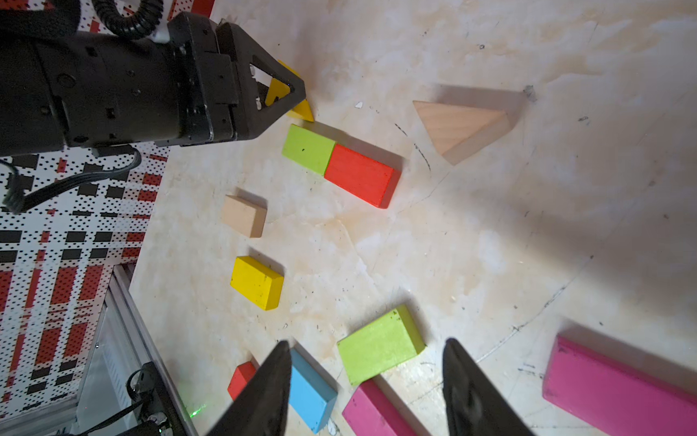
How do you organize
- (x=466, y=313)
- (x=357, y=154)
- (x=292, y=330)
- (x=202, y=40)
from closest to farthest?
(x=202, y=40)
(x=466, y=313)
(x=357, y=154)
(x=292, y=330)

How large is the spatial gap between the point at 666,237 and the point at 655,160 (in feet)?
0.12

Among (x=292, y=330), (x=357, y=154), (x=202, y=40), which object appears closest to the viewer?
(x=202, y=40)

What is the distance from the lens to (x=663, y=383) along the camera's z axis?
119 mm

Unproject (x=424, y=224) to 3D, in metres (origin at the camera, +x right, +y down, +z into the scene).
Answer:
(0.054, 0.004, 0.194)

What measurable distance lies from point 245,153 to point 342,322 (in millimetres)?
212

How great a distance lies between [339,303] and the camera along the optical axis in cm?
23.3

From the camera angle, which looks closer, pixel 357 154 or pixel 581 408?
pixel 581 408

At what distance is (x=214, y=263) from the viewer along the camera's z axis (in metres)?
0.34

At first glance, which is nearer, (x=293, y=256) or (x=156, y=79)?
(x=156, y=79)

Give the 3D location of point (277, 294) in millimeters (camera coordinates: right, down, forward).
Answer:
(-68, 68, 270)

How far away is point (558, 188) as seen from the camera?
0.15 m

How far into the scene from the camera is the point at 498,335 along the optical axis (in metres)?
0.16

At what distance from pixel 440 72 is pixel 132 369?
57.0 centimetres

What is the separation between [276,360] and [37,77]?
0.511 ft

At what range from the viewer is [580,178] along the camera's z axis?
0.473 feet

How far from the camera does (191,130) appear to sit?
0.17m

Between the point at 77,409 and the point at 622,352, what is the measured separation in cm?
85.1

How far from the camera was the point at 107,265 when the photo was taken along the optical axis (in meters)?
0.52

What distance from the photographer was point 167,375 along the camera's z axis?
39.1 cm

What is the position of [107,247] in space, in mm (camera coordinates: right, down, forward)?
(-427, 48, 506)

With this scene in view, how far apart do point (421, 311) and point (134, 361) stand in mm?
483

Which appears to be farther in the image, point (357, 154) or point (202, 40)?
point (357, 154)
